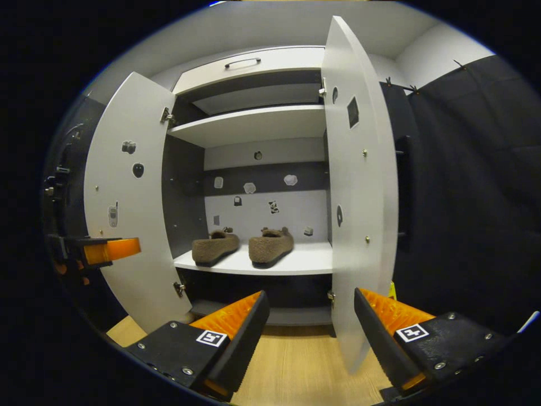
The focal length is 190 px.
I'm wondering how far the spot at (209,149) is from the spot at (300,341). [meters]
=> My estimate is 0.911 m.
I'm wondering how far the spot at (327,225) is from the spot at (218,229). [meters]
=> My estimate is 0.457 m.
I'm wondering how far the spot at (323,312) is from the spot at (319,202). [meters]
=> My estimate is 0.454 m.
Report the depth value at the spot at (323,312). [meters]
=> 0.438 m from the camera.
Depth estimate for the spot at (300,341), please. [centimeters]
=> It's 42.7 cm away.
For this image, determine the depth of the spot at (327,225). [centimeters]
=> It's 67.7 cm away.
